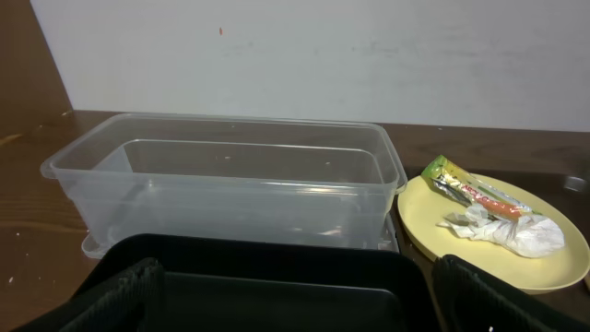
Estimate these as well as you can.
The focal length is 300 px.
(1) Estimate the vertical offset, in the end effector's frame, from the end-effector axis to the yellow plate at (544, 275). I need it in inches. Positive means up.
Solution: -5.8
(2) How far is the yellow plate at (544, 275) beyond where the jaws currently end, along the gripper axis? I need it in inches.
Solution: 5.5
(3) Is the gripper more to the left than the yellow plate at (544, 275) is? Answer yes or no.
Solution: Yes
